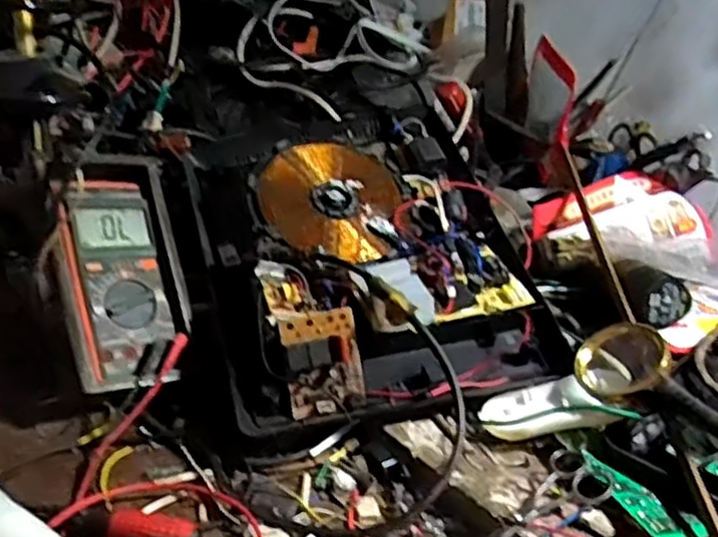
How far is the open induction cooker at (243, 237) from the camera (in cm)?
64.9
